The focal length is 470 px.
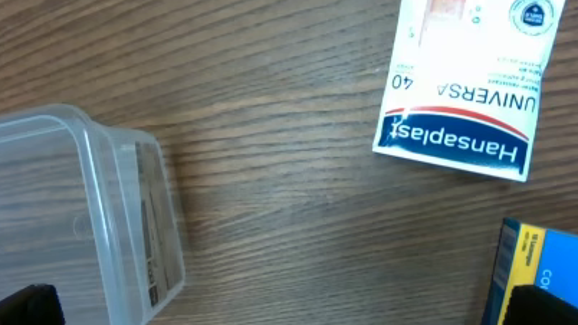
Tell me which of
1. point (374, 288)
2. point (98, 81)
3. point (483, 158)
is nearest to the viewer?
point (483, 158)

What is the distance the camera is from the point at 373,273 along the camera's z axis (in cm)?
29.2

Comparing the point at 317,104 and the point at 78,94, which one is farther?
the point at 78,94

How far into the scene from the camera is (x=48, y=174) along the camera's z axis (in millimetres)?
326

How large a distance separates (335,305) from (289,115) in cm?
12.3

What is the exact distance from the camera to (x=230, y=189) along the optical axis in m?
0.305

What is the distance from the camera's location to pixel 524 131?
0.234 m

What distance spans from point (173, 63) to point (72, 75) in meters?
0.076

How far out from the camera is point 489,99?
23.7 centimetres

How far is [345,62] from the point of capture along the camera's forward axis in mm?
288

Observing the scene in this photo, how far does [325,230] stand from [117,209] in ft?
0.426

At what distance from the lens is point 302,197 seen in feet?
0.975

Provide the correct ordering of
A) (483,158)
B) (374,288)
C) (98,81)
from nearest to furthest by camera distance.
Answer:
(483,158) < (374,288) < (98,81)

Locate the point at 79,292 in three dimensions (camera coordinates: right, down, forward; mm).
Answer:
(-147, 91, 326)

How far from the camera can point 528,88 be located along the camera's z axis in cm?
23.3

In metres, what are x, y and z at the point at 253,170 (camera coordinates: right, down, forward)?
(-0.023, 0.005, 0.302)

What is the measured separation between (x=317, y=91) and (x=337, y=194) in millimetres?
66

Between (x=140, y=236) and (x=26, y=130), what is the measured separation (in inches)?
3.04

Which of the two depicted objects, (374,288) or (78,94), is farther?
(78,94)

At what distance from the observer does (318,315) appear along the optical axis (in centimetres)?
29.9

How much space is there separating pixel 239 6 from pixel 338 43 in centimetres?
6.9

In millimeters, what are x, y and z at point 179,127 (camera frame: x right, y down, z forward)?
(-74, -24, 309)

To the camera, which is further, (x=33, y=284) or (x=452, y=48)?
(x=33, y=284)
